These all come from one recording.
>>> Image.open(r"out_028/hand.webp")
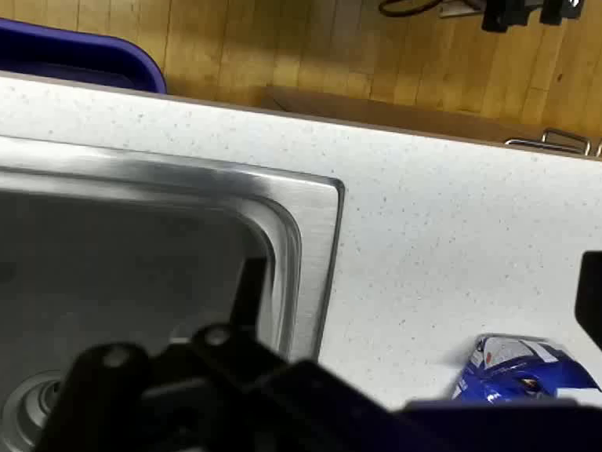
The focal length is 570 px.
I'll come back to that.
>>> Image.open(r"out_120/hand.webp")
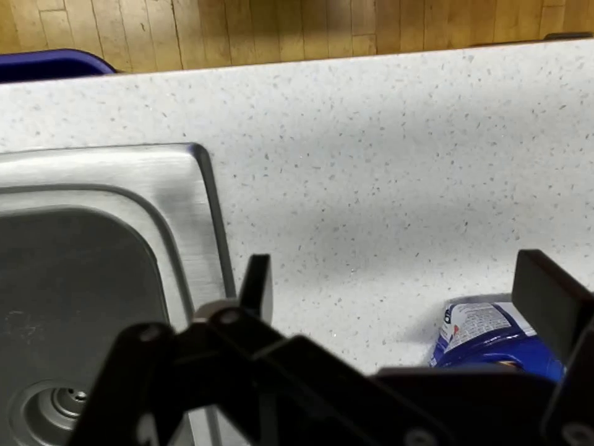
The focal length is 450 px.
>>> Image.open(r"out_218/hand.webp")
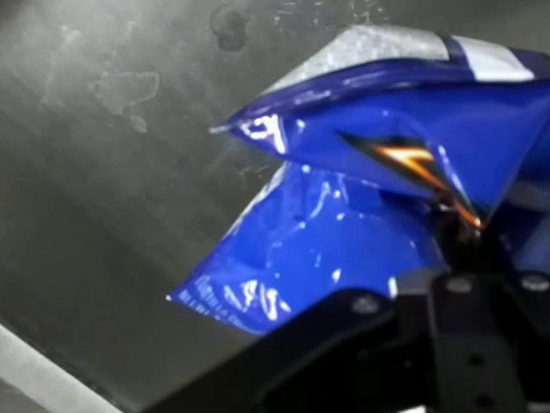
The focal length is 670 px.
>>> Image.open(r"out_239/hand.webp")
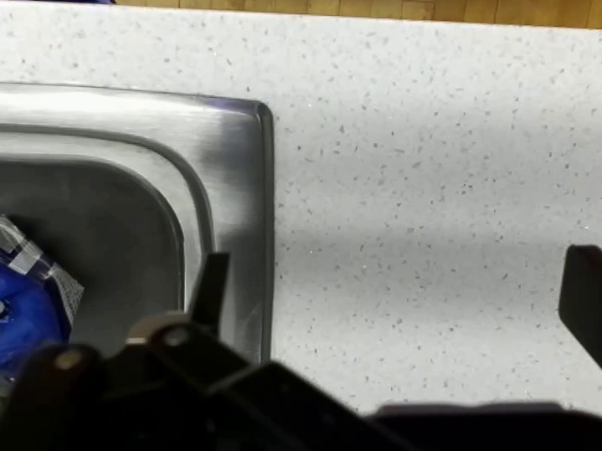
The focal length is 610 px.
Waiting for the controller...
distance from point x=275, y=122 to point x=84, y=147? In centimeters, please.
10.0 cm
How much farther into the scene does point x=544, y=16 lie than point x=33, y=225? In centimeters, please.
72.4 cm
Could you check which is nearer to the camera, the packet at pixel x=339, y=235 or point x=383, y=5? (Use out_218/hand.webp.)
The packet at pixel x=339, y=235
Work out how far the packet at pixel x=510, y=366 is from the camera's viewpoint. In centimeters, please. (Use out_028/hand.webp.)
48.7 cm
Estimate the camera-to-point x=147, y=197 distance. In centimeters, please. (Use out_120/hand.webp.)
28.9 cm
